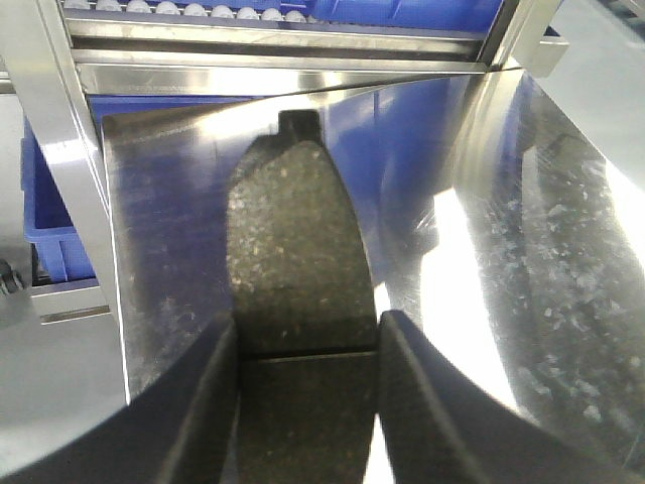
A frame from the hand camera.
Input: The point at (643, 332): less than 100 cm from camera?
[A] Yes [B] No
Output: [A]
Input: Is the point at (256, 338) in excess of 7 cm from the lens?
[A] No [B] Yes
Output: [B]
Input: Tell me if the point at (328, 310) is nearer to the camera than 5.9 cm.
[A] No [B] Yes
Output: [A]
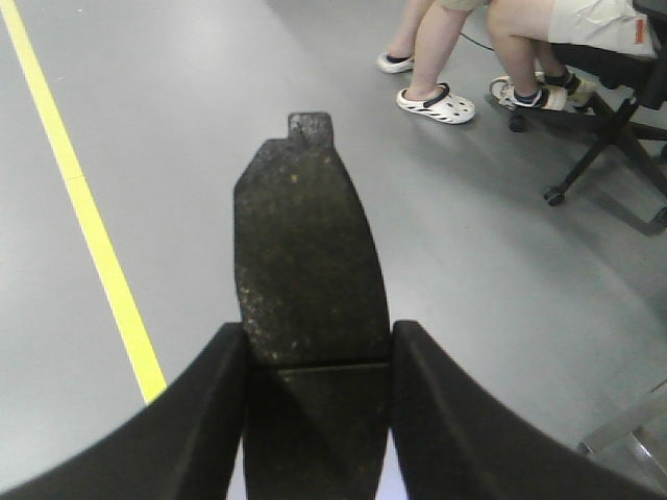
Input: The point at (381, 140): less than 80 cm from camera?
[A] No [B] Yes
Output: [A]
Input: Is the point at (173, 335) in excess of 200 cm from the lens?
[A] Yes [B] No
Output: [B]
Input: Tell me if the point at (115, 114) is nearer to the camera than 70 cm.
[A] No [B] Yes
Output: [A]
